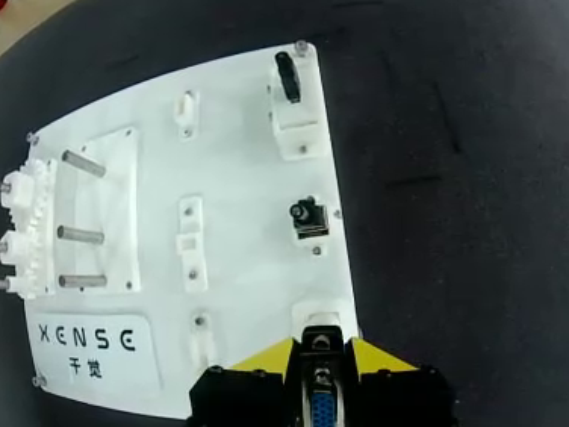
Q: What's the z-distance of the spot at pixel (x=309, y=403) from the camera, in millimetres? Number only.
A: 97
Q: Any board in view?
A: Yes.
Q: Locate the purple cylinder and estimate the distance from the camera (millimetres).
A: Not visible.
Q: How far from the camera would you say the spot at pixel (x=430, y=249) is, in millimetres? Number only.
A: 181
